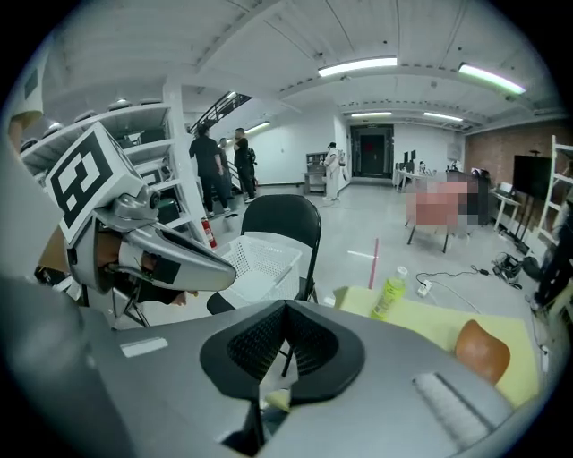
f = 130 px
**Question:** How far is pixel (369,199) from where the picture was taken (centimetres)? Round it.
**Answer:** 314

